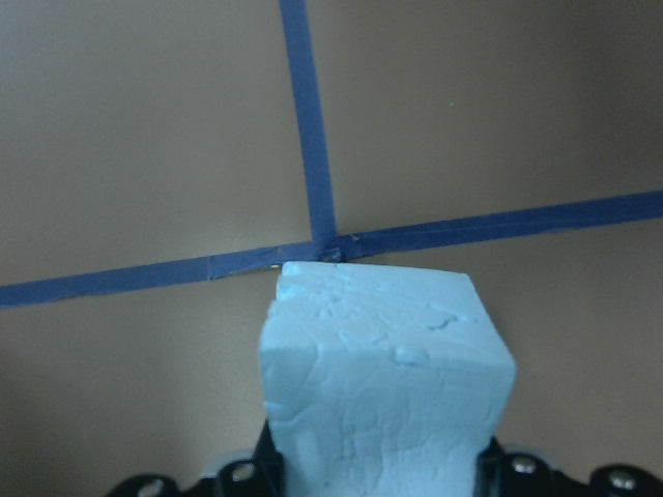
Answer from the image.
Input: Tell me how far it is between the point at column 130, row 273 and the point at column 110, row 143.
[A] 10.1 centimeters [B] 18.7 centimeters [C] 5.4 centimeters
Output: C
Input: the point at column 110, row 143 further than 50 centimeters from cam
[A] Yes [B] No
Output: B
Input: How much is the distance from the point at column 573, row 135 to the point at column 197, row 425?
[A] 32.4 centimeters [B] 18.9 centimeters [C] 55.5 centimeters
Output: B
